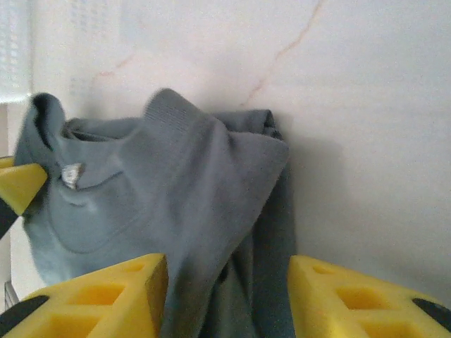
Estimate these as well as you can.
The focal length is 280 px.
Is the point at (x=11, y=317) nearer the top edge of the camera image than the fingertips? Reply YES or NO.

NO.

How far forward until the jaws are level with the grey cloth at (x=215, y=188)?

2.0 centimeters.

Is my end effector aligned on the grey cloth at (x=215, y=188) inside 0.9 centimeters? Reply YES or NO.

NO.

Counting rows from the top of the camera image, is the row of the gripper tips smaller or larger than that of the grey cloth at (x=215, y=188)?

Larger.

